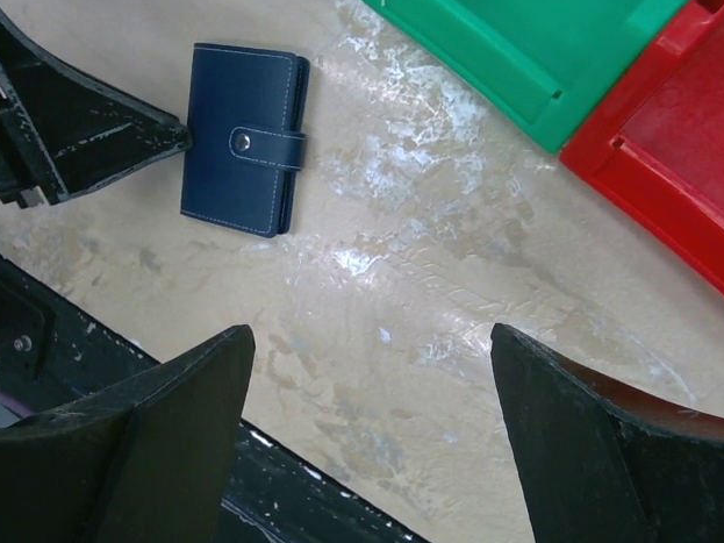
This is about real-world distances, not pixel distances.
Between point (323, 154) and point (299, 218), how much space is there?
41 millimetres

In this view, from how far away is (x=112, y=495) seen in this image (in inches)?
2.75

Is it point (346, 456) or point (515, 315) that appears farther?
point (346, 456)

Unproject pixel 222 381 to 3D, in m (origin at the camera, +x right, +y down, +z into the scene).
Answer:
(-0.036, 0.029, 0.119)

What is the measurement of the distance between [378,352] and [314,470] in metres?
0.098

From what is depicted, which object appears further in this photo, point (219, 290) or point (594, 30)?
point (219, 290)

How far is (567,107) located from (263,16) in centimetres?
18.9

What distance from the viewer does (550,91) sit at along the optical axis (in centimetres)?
17.8

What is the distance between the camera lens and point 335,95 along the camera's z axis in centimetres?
26.1

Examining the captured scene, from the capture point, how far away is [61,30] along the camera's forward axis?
0.332 meters

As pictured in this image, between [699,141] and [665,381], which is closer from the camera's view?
[699,141]

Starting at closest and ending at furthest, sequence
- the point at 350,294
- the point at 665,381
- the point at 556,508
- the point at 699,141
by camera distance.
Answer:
the point at 556,508 < the point at 699,141 < the point at 665,381 < the point at 350,294

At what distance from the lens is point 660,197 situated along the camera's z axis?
0.561 ft

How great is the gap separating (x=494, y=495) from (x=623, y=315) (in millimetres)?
126

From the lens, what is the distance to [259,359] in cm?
30.8

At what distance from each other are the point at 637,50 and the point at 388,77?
0.133 m

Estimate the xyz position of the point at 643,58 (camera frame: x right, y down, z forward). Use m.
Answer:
(0.089, -0.067, 0.141)

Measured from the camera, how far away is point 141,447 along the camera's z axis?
0.079 metres

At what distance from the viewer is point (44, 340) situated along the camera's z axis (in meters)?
0.378

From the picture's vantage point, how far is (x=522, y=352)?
0.380 feet

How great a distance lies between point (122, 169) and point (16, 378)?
26.6 cm

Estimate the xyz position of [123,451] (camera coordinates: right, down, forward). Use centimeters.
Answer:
(-3.8, 2.9, 7.3)

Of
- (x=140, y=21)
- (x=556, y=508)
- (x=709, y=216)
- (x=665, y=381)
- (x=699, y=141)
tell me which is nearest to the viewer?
(x=556, y=508)
